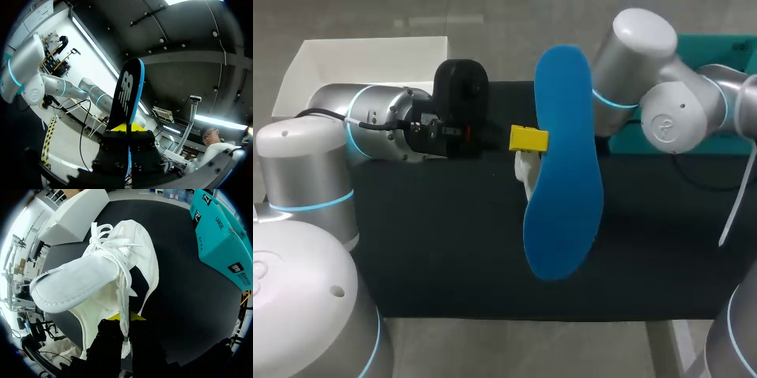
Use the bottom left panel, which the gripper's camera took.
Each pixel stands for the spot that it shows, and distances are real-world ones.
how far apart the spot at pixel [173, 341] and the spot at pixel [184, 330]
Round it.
4 cm
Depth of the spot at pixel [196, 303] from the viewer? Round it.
15 cm
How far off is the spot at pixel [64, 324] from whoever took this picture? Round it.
24 cm
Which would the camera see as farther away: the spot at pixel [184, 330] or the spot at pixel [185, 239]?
The spot at pixel [185, 239]
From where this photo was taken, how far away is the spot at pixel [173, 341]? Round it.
15 cm
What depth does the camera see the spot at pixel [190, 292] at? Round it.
16 cm
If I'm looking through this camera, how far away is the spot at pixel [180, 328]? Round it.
15 cm
